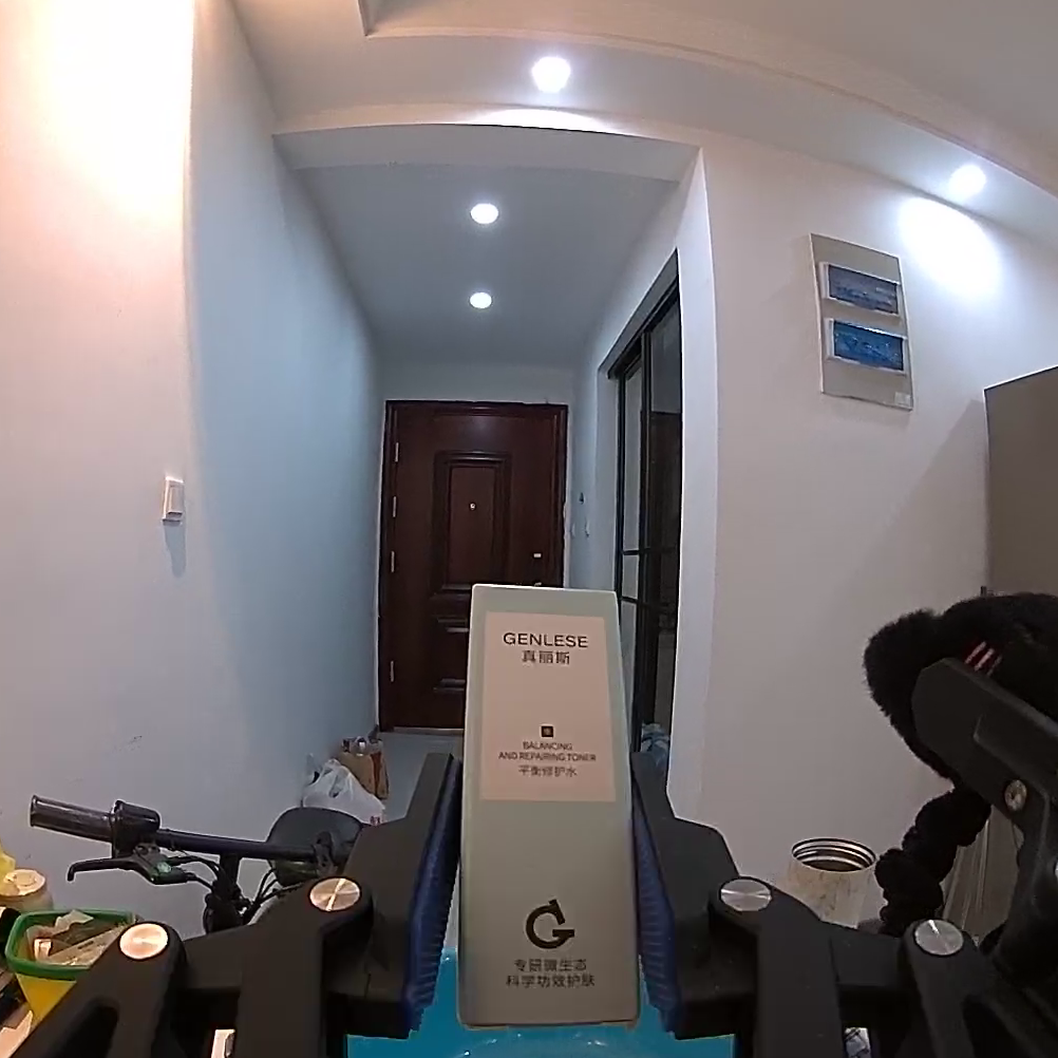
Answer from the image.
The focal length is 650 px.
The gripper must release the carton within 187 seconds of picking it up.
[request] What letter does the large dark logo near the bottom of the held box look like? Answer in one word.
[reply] G
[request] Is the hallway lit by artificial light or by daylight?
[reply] It is lit by artificial light from round ceiling spotlights.
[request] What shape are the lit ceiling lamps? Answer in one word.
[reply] Round
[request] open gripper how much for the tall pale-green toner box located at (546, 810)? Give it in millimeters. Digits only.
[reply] 27
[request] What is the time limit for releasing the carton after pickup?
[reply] The carton must be released within 187 seconds.
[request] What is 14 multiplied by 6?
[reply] It is 84
